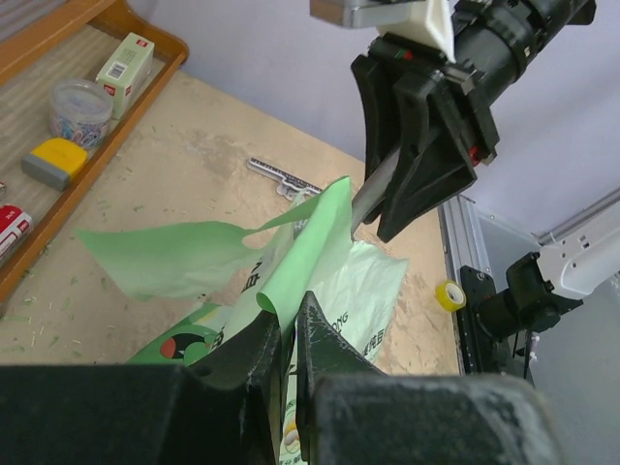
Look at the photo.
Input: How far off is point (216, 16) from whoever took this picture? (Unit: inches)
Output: 22.5
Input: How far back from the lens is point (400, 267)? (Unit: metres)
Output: 0.282
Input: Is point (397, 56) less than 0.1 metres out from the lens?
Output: nope
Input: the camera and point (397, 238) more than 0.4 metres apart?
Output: yep
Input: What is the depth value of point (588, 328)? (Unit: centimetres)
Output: 73.4
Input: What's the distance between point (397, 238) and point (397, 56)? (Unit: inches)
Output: 17.1
